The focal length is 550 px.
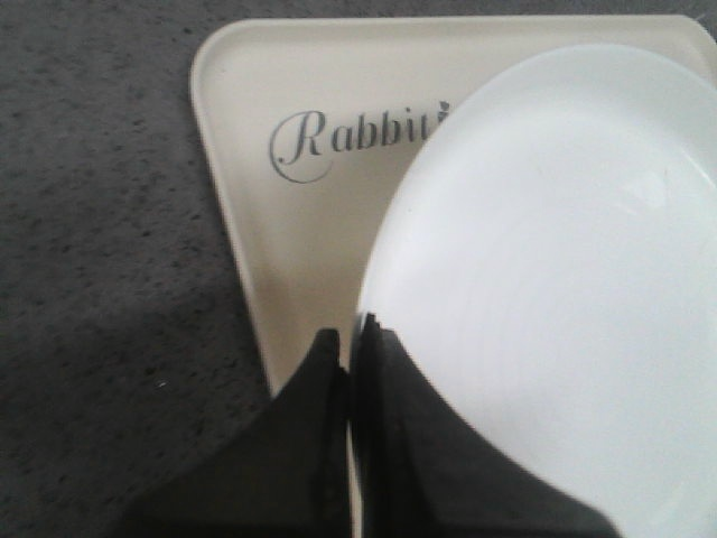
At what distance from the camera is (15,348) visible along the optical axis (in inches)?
6.78

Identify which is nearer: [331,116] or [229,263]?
[229,263]

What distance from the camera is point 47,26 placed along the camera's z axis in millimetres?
204

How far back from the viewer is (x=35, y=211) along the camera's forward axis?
0.185 m

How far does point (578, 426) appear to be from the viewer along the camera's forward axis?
0.568ft

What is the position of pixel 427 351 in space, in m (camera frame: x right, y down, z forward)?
(0.019, 0.030, 0.152)

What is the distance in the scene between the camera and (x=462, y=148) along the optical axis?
0.157 meters

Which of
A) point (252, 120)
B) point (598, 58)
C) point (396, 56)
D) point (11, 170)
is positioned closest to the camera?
point (598, 58)

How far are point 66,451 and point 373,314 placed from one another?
0.108m

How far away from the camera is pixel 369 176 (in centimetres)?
24.3

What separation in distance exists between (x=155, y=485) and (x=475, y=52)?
0.830 ft

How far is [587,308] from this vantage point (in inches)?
6.88

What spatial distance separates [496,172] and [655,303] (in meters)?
0.076

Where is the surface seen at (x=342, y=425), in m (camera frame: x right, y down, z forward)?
(-0.003, 0.032, 0.096)

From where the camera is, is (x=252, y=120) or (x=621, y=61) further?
(x=252, y=120)

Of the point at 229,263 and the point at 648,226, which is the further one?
the point at 229,263

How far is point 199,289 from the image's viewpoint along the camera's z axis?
0.201 m

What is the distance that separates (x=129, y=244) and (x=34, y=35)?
0.278 feet

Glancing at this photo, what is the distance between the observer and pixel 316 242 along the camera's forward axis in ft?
0.732

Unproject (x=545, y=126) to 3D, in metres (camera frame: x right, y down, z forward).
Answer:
(0.057, -0.036, 0.169)

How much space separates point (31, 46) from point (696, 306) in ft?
0.832

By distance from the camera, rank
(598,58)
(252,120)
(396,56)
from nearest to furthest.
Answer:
(598,58) → (252,120) → (396,56)
